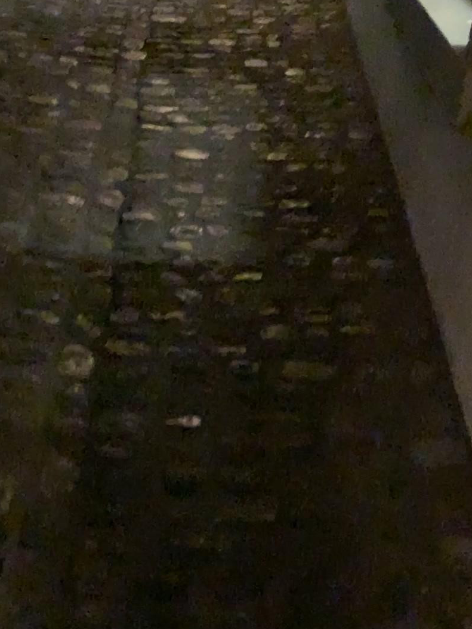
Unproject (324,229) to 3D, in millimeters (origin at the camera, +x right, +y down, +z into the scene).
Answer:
(236, -227, 2551)

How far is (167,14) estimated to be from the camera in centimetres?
411

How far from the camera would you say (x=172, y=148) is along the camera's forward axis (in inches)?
116

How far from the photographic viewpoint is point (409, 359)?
208cm

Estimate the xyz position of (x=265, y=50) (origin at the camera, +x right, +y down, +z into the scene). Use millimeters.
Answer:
(118, -1045, 3771)

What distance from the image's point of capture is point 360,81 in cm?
349

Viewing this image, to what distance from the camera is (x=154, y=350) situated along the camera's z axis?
208 cm

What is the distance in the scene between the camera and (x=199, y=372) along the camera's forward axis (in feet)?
6.63

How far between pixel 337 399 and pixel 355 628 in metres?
0.56

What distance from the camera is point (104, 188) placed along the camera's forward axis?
2.68 m

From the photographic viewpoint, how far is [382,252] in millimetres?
2462

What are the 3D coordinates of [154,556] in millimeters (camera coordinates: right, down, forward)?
(-138, 409, 1595)

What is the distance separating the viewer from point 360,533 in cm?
166

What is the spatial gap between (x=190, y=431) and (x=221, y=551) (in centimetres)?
32
